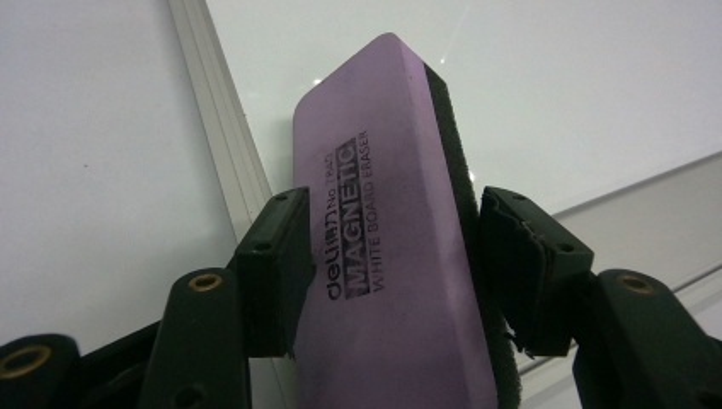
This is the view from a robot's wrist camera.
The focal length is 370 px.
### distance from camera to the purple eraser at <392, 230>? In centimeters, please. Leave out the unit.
8.9

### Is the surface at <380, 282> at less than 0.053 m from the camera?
no

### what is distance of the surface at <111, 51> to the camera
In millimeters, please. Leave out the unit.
170

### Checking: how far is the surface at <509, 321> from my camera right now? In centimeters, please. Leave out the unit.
8.0

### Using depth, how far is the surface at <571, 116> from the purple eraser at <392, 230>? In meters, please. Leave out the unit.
0.152

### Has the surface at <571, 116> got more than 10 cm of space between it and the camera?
yes

